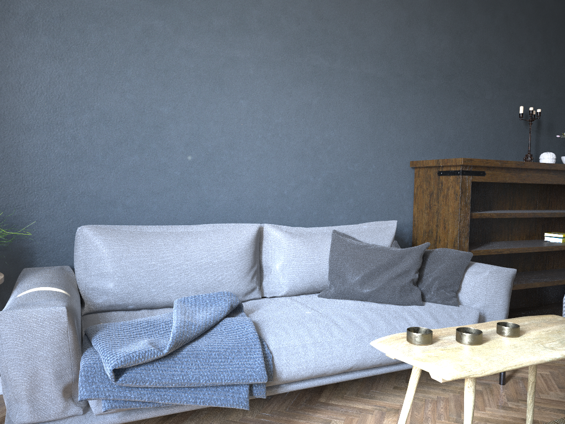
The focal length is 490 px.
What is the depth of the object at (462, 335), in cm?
140.6
